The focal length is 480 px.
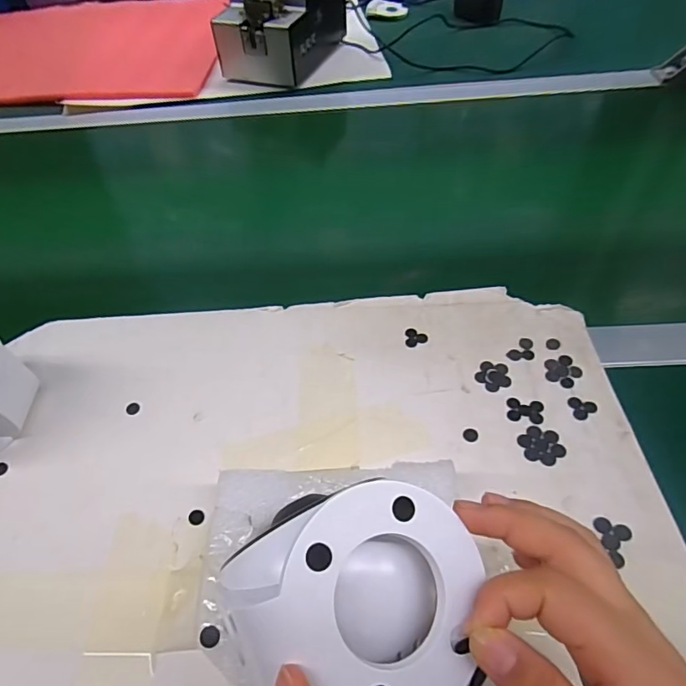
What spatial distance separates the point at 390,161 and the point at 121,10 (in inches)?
25.68

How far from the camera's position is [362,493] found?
0.187 metres

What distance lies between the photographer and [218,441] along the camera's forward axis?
348mm

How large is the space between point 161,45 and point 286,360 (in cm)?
74.7

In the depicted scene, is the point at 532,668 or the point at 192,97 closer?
the point at 532,668

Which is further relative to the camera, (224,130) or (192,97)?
(224,130)

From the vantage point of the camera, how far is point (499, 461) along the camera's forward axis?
0.336 metres

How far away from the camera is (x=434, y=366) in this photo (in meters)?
0.388

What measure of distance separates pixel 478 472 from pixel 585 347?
0.142 m

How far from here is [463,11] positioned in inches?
33.35

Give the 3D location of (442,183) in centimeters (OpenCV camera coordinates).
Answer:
(25.1, -40.5, 128.5)

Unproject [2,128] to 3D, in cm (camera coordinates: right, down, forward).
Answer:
(-50.0, -31.2, 69.0)

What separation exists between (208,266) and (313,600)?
1.312 m

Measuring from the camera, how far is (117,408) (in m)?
0.368

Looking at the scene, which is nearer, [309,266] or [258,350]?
[258,350]

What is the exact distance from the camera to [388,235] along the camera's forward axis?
135.3cm

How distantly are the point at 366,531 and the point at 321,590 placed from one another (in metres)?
0.027

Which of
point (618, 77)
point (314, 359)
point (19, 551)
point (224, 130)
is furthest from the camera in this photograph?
point (224, 130)

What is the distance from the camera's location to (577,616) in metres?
0.170

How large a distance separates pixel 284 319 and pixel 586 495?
0.262 meters

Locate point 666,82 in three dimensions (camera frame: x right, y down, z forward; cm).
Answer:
(41.9, -33.7, 67.9)

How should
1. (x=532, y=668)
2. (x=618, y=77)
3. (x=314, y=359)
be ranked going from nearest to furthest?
(x=532, y=668)
(x=314, y=359)
(x=618, y=77)

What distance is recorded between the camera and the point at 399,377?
15.02 inches
